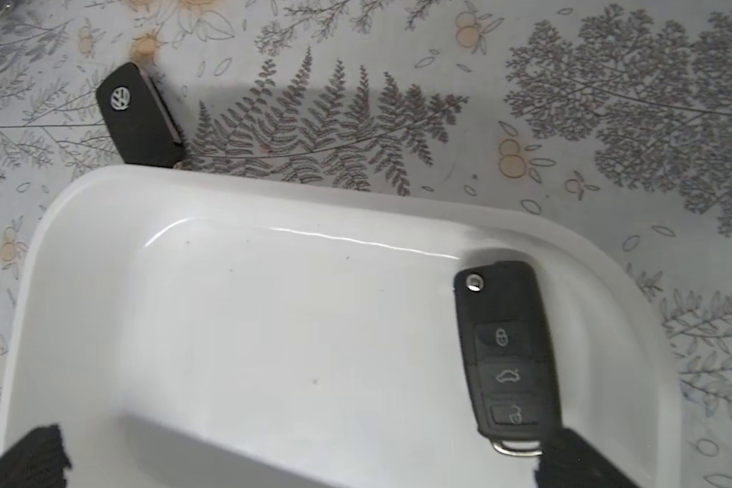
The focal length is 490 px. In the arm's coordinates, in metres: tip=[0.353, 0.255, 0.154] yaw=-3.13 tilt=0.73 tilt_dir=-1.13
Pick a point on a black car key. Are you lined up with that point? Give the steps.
Black car key: pixel (504, 334)
Where the gripper would land if lowered vertically: (407, 353)
Gap right in the picture ≈ 0.040 m
Gap up in the picture ≈ 0.012 m
Picture right, in the arm's axes = (cos(yaw), sin(yaw)) = (cos(-3.13), sin(-3.13)) = (-1.000, -0.012)
Picture up, in the arm's axes = (-sin(yaw), cos(yaw)) = (0.012, -1.000)
Move = gap right × picture right + gap up × picture up = 0.040 × (-1.000, -0.012) + 0.012 × (0.012, -1.000) = (-0.040, -0.012) m
Goal = tip + move = (0.353, 0.255) + (-0.040, -0.012) = (0.313, 0.243) m
Distance to move = √((-0.040)² + (-0.012)²) = 0.042 m
Lined up (within 0.02 m)? 0.042 ≥ 0.02, so no
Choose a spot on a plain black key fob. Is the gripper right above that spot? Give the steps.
Plain black key fob: pixel (139, 121)
Where the gripper would land if lowered vertically: (407, 353)
Gap right in the picture ≈ -0.138 m
Gap up in the picture ≈ 0.108 m
Picture right, in the arm's axes = (cos(yaw), sin(yaw)) = (cos(-3.13), sin(-3.13)) = (-1.000, -0.012)
Picture up, in the arm's axes = (-sin(yaw), cos(yaw)) = (0.012, -1.000)
Move = gap right × picture right + gap up × picture up = -0.138 × (-1.000, -0.012) + 0.108 × (0.012, -1.000) = (0.139, -0.106) m
Goal = tip + move = (0.353, 0.255) + (0.139, -0.106) = (0.492, 0.149) m
Distance to move = √(0.139² + (-0.106)²) = 0.175 m
Lined up (within 0.02 m)? 0.175 ≥ 0.02, so no
